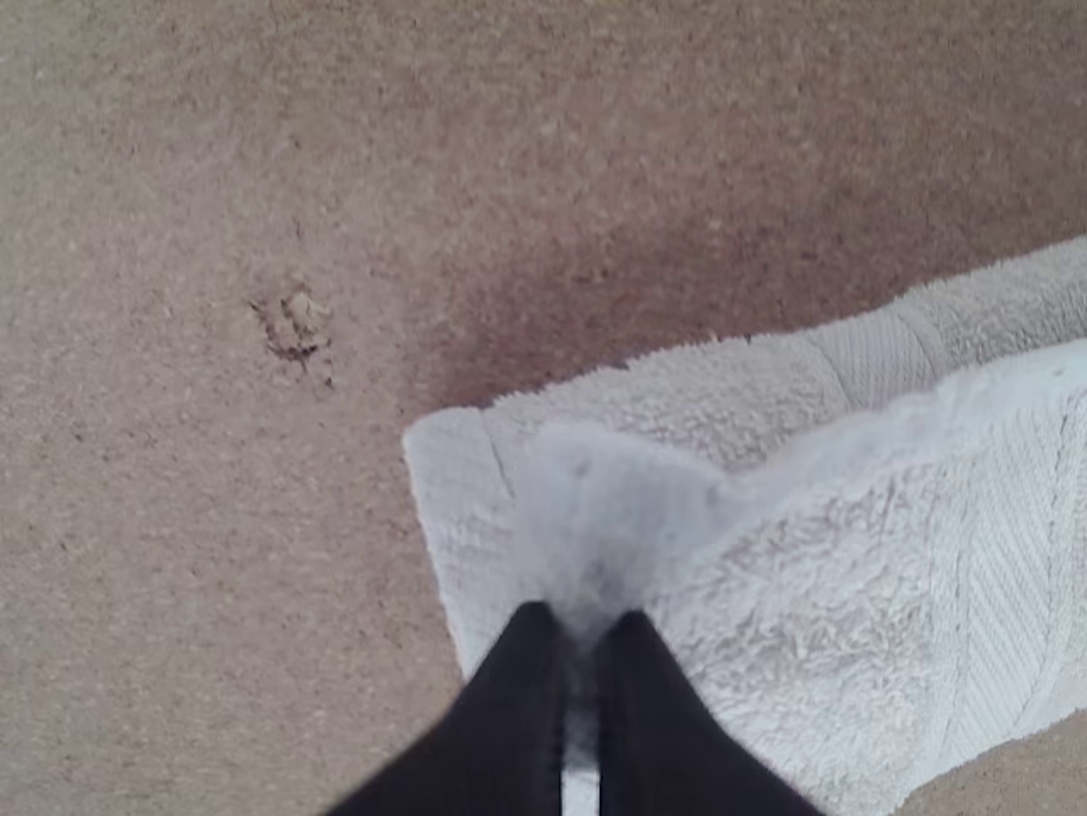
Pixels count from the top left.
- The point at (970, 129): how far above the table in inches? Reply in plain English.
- Its height is 0.0 inches.
